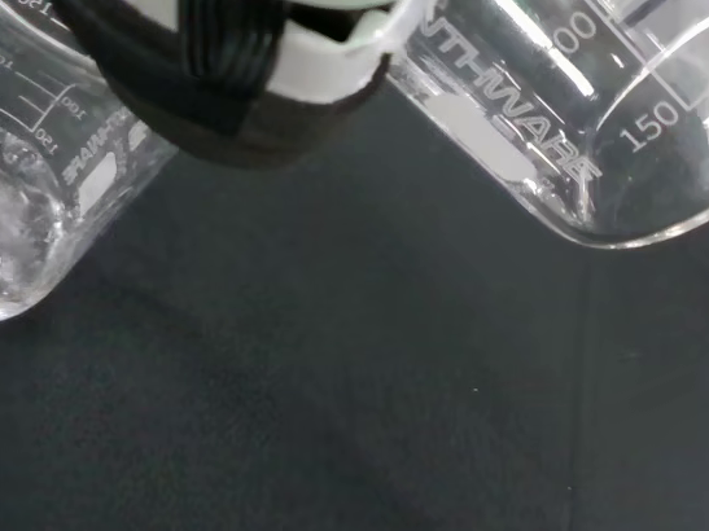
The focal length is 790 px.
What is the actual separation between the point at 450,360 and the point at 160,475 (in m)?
0.150

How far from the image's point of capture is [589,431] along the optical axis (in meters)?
0.379

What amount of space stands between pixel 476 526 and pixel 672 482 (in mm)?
169

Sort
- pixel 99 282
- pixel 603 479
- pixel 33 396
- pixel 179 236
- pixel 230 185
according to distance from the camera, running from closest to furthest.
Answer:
pixel 33 396 → pixel 99 282 → pixel 179 236 → pixel 230 185 → pixel 603 479

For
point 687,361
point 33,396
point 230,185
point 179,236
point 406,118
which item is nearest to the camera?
point 33,396

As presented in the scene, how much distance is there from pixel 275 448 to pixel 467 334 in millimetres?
131

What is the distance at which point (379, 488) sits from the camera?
267mm

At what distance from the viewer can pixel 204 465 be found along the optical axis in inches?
8.93

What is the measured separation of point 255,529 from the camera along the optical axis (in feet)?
0.747

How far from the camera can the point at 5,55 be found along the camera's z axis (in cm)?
20.5

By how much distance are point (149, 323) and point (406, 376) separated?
0.359 feet

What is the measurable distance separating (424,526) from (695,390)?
0.941ft

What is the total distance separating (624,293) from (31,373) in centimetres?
38.2

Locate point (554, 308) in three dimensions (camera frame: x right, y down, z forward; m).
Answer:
(0.106, 0.023, 0.420)

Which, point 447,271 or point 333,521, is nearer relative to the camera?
point 333,521

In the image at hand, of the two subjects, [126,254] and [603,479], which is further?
[603,479]

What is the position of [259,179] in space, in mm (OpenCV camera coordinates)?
(-37, -34, 311)

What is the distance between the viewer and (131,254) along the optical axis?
24.9 centimetres

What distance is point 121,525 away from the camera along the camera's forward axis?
0.202m

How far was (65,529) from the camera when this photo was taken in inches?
7.59

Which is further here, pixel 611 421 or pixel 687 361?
pixel 687 361

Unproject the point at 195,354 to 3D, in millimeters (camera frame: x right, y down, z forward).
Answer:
(-49, 27, 245)

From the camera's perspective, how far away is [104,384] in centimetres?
21.9
